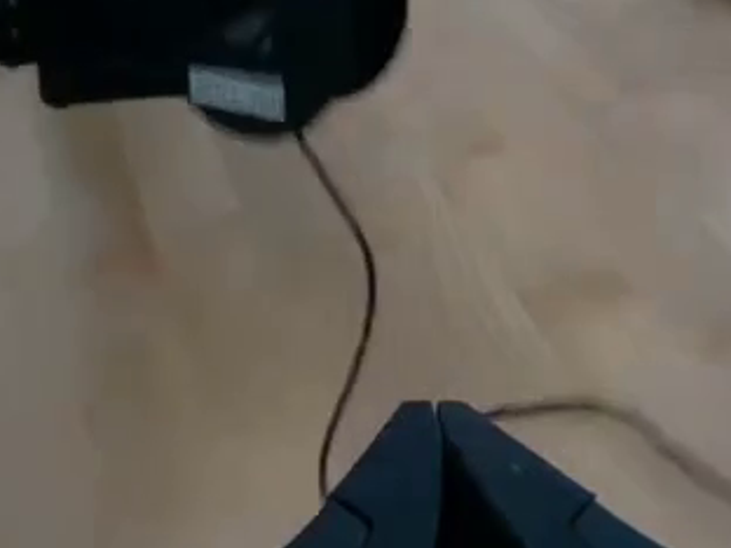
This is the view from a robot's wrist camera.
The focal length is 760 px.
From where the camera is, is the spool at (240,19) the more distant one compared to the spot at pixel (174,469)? no
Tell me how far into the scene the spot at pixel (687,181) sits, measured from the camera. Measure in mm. around 339 millimetres
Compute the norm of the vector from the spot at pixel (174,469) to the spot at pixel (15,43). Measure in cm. around 15.1 centimetres
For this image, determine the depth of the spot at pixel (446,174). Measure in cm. around 36.0 centimetres
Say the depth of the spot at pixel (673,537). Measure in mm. around 236 millimetres
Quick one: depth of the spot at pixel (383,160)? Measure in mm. around 373 millimetres
